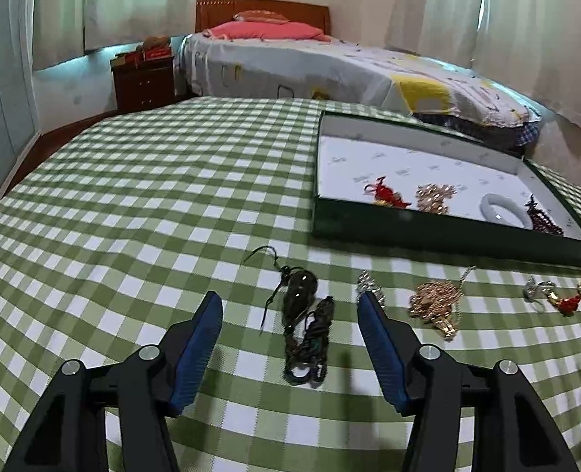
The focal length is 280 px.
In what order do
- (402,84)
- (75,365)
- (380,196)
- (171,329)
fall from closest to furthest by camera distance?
(75,365) < (171,329) < (380,196) < (402,84)

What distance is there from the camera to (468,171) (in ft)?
1.046

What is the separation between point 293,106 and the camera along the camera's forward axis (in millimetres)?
439

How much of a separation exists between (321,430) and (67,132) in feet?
8.497

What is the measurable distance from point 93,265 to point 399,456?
0.716ft

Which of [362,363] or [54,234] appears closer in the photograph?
[362,363]

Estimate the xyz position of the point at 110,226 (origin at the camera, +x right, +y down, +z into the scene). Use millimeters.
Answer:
(-147, -7, 199)

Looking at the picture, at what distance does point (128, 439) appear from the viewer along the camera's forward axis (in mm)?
43

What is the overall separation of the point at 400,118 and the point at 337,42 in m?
2.134

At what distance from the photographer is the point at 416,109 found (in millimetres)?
562

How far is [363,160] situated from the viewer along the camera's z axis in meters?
0.305

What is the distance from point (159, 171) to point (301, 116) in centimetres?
24.4

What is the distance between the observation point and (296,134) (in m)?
0.354

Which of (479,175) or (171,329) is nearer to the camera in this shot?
(171,329)

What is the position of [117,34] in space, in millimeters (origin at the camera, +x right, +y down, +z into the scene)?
(-1305, -1493, 1412)

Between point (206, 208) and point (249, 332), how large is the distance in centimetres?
11.7

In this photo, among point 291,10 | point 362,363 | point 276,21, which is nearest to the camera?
point 362,363

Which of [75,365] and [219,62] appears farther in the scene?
[219,62]

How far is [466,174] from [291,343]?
318 millimetres

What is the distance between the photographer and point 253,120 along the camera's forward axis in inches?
15.36

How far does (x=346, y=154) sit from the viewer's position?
0.314 meters

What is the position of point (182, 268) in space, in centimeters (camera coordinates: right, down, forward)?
(-7.0, 2.1, 17.4)

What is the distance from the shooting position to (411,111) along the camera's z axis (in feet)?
1.760
